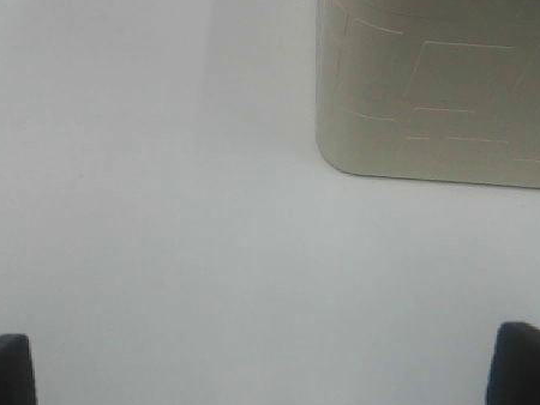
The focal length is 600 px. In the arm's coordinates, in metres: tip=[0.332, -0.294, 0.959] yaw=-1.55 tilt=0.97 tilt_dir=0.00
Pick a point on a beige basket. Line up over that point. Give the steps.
Beige basket: pixel (473, 83)
Going straight down, the gripper lands: below the picture
Error right in the picture ≈ 0.126 m
Error up in the picture ≈ 0.205 m
Picture right, in the arm's axes = (cos(yaw), sin(yaw)) = (cos(-1.55), sin(-1.55)) = (0.021, -1.000)
Picture up, in the arm's axes = (-sin(yaw), cos(yaw)) = (1.000, 0.021)
Move = error right * picture right + error up * picture up = 0.126 * (0.021, -1.000) + 0.205 * (1.000, 0.021) = (0.208, -0.122) m
Goal = tip + move = (0.332, -0.294) + (0.208, -0.122) = (0.540, -0.416) m
Distance to move = sqrt(0.208^2 + (-0.122)^2) = 0.241 m
Already lined up (within 0.02 m)? 0.241 >= 0.02, so no
